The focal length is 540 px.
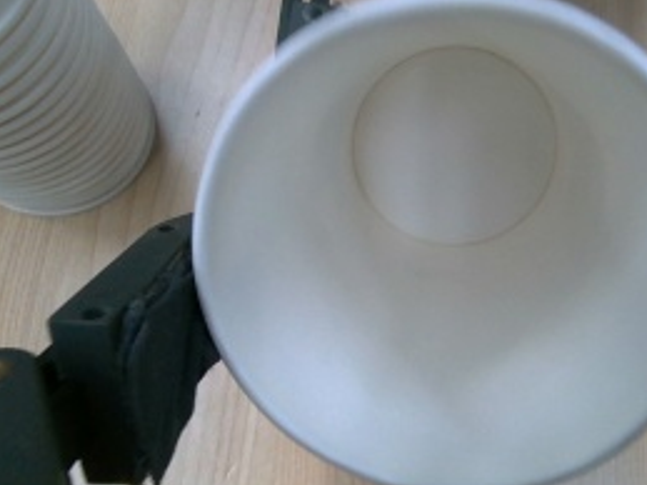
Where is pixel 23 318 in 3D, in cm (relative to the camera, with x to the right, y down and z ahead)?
(-10.7, 2.8, 20.9)

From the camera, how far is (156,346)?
77 millimetres

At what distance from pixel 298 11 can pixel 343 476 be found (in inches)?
6.33

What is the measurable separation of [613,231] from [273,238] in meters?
0.061

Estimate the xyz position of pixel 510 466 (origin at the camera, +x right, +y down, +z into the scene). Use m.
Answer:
(0.031, 0.037, 0.087)

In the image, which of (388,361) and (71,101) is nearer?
(388,361)

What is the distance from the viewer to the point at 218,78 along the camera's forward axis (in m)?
0.233

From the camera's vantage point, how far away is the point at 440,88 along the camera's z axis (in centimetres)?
12.6

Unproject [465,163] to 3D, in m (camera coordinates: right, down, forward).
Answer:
(0.037, -0.020, 0.136)

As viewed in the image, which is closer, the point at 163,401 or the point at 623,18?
the point at 163,401

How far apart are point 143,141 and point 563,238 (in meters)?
0.162

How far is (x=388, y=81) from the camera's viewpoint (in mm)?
127

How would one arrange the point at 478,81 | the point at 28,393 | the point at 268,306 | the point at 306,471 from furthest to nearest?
1. the point at 306,471
2. the point at 478,81
3. the point at 268,306
4. the point at 28,393

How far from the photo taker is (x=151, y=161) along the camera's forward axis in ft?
0.734

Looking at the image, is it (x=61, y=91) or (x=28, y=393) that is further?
(x=61, y=91)

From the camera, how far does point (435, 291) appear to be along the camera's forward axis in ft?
0.414

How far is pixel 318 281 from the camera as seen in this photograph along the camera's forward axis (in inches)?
4.28

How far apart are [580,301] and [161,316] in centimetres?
7.2

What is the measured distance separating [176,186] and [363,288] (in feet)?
0.417

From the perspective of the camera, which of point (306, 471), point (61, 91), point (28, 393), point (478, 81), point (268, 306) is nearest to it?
point (28, 393)

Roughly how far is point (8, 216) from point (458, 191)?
173mm

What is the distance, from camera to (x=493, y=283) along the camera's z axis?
12.4 centimetres

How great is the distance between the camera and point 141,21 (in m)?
0.240
